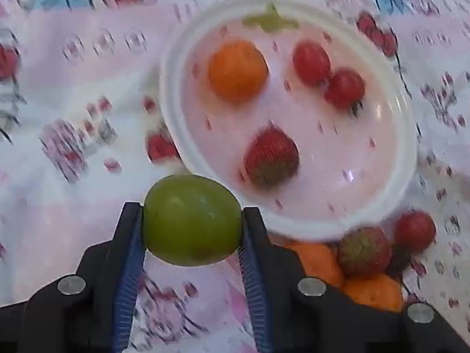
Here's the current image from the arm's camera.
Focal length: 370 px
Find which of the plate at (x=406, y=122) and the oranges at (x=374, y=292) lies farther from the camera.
The plate is the farther one.

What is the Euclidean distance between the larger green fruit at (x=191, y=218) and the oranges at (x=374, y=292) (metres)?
Roughly 0.137 m in a straight line.

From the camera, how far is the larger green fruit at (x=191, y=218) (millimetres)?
Its depth is about 106 mm.

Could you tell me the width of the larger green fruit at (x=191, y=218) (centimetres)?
3.0 cm or so.

